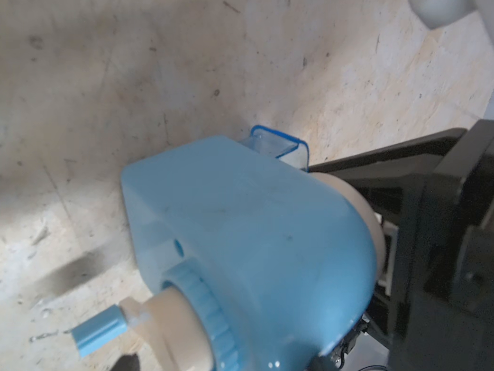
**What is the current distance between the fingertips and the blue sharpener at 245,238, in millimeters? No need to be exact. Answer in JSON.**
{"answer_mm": 36}

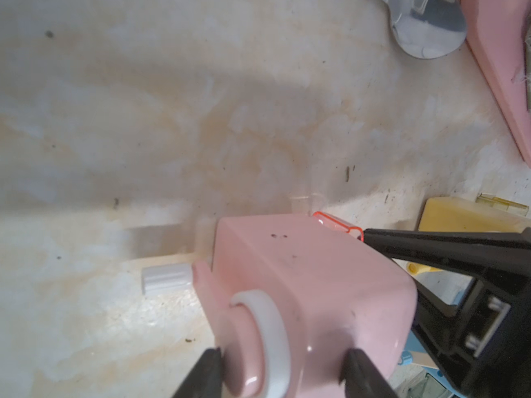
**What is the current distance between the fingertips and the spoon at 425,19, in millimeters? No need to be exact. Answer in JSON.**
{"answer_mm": 179}

